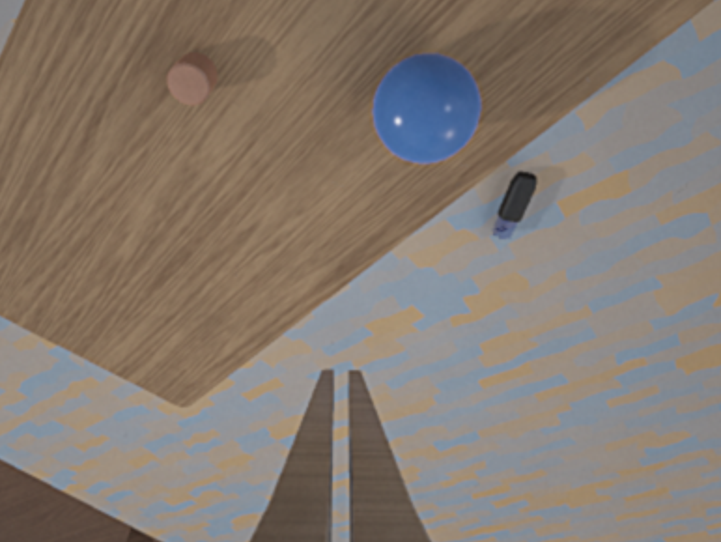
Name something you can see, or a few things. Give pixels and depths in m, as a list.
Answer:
- plug (514,204): 0.333 m
- ball (426,107): 0.248 m
- cylinder (193,79): 0.272 m

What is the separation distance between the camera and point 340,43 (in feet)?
0.92

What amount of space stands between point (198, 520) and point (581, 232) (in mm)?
602

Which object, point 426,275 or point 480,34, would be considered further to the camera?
point 426,275

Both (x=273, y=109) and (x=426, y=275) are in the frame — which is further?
(x=426, y=275)

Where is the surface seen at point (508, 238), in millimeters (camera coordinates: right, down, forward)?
(100, -23, 354)

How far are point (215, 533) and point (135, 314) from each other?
0.43m

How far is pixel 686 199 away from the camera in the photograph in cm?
34.3

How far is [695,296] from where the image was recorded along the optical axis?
398 mm

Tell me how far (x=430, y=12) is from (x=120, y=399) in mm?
451

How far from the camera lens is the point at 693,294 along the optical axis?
397 millimetres

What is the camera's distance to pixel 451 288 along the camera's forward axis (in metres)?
0.40

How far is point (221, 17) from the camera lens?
10.67 inches

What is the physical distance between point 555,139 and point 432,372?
0.23 m

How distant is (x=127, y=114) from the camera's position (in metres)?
0.31

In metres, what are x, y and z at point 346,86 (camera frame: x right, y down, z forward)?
(-0.009, -0.108, 0.296)

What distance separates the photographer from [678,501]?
0.60 meters
